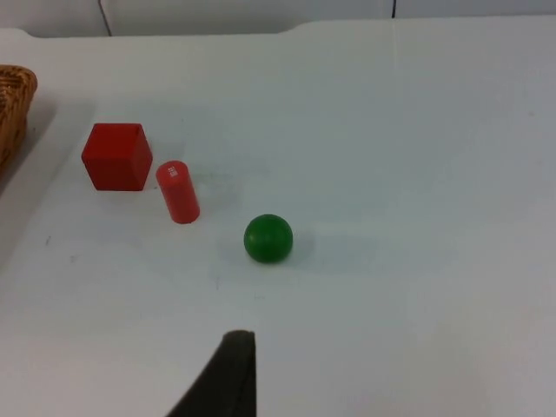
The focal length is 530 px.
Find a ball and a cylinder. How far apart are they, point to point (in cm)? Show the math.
Ball: pixel (268, 239), depth ≈ 45.3 cm
Cylinder: pixel (178, 192), depth ≈ 47.8 cm
Gap across the image ≈ 9.1 cm
Depth gap = 47.8 - 45.3 = 2.5 cm
Total distance = sqrt(gap across the image^2 + depth gap^2) = sqrt(9.1^2 + 2.5^2) = 9.4 cm
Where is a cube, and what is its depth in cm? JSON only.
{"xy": [117, 155], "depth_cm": 50.5}
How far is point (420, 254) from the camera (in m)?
0.47
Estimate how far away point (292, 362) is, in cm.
41.3
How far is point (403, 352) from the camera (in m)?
0.41
